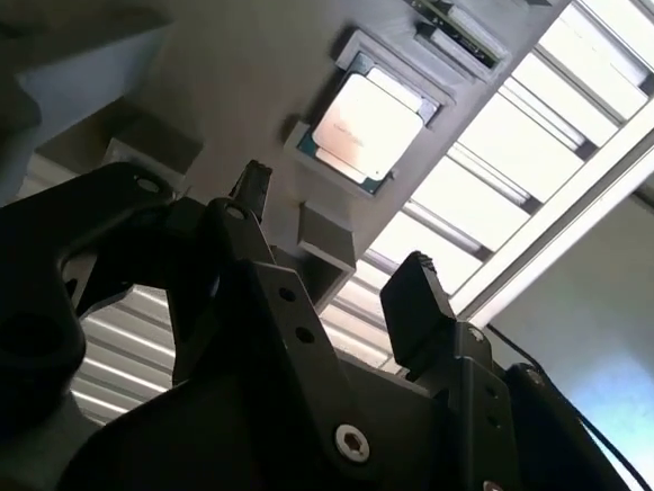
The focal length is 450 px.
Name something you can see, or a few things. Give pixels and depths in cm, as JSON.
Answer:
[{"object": "cpu", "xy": [366, 127], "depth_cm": 20.9}]

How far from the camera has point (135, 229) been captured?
0.311 ft

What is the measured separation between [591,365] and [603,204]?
1.560 meters

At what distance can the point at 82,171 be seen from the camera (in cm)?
23.7

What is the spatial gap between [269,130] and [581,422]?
0.587 ft

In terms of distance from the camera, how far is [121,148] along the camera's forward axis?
0.609 ft

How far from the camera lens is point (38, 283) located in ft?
0.215

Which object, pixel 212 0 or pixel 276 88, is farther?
pixel 276 88

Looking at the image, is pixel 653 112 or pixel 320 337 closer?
pixel 320 337

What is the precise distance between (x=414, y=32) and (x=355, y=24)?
2.7 centimetres

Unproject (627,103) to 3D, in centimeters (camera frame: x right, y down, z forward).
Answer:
(15.4, -7.3, 22.8)

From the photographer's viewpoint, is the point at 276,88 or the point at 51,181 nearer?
the point at 276,88

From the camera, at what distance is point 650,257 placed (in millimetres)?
1302

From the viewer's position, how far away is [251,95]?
21.3 cm

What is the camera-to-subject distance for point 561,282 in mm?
1343

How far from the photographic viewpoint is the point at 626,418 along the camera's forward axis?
171.1 cm

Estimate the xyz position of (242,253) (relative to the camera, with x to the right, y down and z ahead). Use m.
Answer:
(-0.018, 0.002, 0.093)

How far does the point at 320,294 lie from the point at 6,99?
0.169 m
